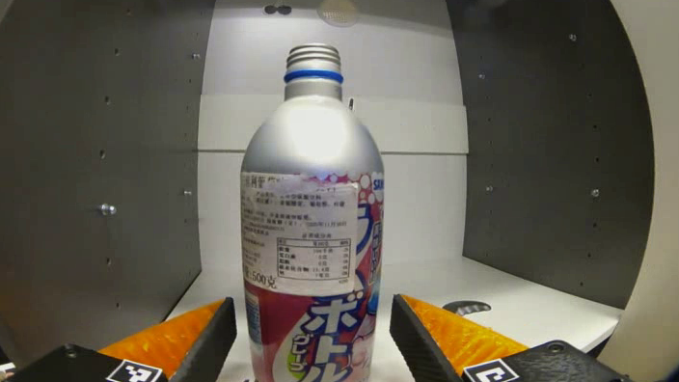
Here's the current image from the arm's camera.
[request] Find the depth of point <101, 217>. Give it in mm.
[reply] I'd estimate 122 mm.
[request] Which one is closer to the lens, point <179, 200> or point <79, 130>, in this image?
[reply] Point <79, 130> is closer.
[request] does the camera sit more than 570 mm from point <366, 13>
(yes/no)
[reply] no
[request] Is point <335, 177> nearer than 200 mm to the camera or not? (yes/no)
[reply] yes
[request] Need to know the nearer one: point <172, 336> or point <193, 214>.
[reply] Point <172, 336> is in front.
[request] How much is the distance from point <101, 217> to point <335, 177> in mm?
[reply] Somewhere around 121 mm.
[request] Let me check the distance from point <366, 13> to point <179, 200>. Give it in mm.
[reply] Looks like 369 mm.
